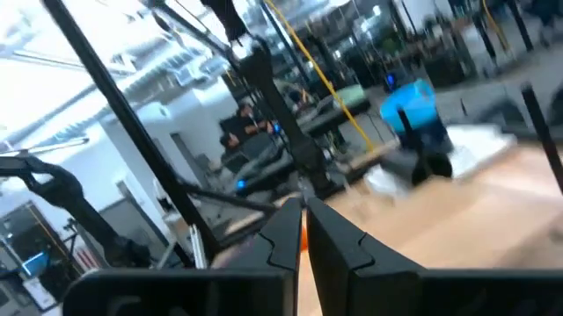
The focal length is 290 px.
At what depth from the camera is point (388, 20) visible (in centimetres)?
405.9

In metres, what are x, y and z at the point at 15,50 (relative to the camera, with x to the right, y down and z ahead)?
(-3.011, -1.250, 3.237)

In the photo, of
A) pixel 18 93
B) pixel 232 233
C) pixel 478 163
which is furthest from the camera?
pixel 18 93

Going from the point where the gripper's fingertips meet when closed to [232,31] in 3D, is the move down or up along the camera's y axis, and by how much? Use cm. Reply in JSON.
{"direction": "up", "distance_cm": 29.1}

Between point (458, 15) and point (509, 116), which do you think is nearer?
point (509, 116)

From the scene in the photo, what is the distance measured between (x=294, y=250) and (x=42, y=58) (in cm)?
466.2

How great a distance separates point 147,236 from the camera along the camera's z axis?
2.190 metres

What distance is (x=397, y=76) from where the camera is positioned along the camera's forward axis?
4.133 meters

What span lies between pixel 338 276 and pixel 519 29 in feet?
17.341

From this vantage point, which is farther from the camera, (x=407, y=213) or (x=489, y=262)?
(x=407, y=213)

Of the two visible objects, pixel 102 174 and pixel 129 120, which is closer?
pixel 129 120

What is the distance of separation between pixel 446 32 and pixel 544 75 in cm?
139.3

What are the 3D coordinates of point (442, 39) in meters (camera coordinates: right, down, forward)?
(2.296, -1.678, 3.957)

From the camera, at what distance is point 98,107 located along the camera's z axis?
395.1 cm

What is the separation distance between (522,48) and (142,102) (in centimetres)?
555.6

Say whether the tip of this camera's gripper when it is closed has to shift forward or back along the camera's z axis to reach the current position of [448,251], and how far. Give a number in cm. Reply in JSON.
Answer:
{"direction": "forward", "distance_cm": 20.1}

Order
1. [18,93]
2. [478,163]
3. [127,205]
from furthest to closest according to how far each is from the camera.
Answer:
[18,93] > [127,205] > [478,163]

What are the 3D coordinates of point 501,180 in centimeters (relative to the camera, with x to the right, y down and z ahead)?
(34.6, 3.2, 43.8)

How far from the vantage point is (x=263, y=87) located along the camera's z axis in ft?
2.237

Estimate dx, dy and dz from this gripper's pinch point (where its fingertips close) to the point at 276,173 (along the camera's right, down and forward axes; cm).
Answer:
(-2.0, 3.9, 109.1)

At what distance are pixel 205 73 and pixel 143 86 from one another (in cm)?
98.5

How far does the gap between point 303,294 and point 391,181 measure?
336mm

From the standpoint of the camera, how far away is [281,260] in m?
0.061

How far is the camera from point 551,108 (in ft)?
2.875

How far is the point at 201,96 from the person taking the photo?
459.2 centimetres

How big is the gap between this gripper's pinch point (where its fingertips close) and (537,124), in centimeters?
29.4

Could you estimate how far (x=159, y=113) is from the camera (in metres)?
4.573
